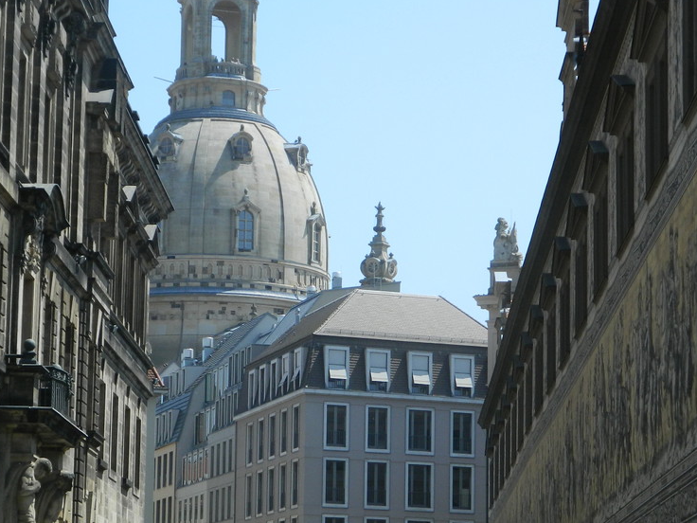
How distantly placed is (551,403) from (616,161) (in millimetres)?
14422

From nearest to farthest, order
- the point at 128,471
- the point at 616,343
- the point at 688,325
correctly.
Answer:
the point at 688,325 < the point at 616,343 < the point at 128,471

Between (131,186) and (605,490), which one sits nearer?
(605,490)

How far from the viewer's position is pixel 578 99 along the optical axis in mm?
38870

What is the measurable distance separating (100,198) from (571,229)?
19.7 m

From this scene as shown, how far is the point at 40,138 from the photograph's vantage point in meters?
48.1

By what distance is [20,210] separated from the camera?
149ft

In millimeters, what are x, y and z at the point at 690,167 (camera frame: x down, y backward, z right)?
(-1124, -24154, 4091)

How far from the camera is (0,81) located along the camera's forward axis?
4329 cm

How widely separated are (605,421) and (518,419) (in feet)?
98.7

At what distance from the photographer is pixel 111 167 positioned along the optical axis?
59582mm

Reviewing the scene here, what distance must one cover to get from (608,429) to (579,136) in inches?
323

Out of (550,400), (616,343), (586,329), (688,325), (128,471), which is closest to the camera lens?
(688,325)

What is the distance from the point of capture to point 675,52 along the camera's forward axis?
2684 cm

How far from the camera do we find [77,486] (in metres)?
53.2

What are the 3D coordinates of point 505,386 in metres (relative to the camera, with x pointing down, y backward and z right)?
(4.37, -70.62, 5.50)

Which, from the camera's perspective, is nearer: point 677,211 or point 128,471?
point 677,211

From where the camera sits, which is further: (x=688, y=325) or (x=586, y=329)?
(x=586, y=329)

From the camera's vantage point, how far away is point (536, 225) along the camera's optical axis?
49805mm

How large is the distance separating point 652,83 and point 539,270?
21.8 meters

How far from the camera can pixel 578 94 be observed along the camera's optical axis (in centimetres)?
3868

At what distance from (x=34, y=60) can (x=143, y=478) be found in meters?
27.2

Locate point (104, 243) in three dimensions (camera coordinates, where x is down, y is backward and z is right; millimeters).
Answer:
(-529, -60881, -7367)
